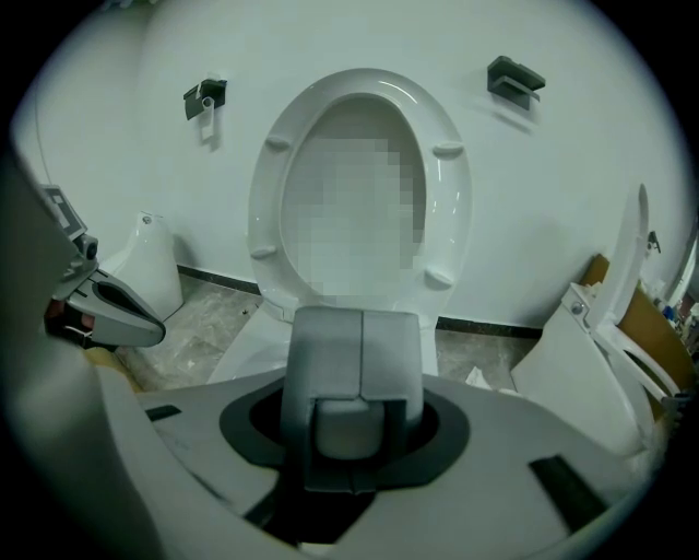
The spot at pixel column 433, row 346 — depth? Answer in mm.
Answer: roughly 287 mm
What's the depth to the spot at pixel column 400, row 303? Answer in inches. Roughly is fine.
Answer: roughly 10 in
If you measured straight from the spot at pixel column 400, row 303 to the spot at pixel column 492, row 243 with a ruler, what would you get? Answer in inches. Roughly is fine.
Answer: roughly 21 in
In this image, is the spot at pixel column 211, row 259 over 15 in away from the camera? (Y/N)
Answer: Y
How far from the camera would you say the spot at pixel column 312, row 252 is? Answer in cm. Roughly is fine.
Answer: roughly 29 cm
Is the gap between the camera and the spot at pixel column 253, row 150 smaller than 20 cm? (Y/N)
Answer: N
